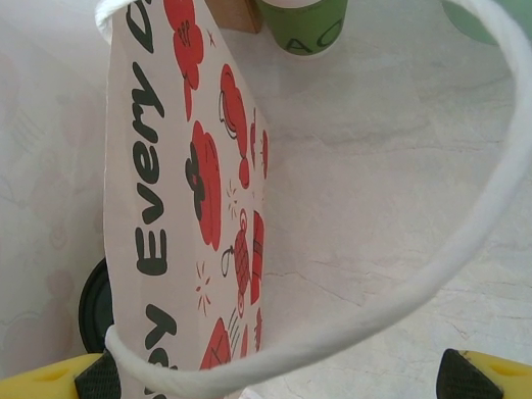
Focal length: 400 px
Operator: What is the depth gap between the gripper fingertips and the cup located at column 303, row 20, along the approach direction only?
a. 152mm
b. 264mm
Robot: b
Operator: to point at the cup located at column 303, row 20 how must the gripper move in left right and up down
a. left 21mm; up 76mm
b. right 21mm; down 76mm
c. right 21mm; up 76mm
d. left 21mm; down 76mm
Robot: c
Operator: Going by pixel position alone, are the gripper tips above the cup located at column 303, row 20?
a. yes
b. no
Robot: b
